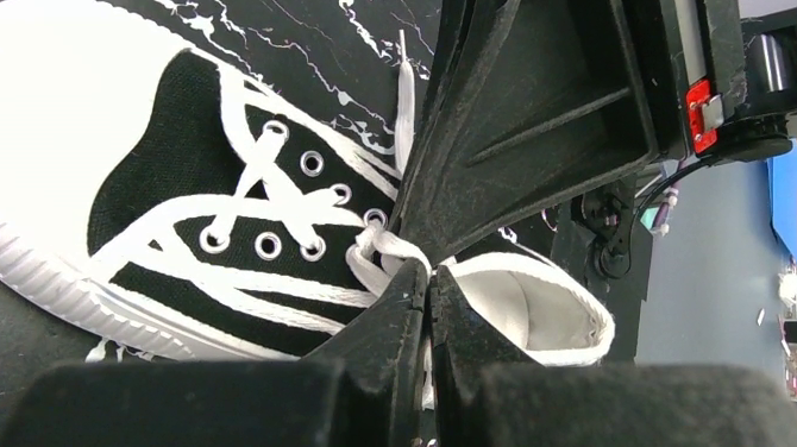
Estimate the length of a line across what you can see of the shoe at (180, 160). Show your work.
True span ≈ 9.1 cm
Edge pixels: (86, 330), (232, 68)
Span in pixels = √((232 − 86)² + (330 − 68)²) = 300 px
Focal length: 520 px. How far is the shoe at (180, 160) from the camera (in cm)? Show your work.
Distance from the camera = focal length × true span / span in pixels = 520 × 9.1 / 300 = 15.8 cm
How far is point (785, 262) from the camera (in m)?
0.736
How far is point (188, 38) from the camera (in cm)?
20.3
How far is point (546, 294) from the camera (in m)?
0.236
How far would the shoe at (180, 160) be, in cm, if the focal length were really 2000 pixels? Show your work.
Distance from the camera = focal length × true span / span in pixels = 2000 × 9.1 / 300 = 60.7 cm
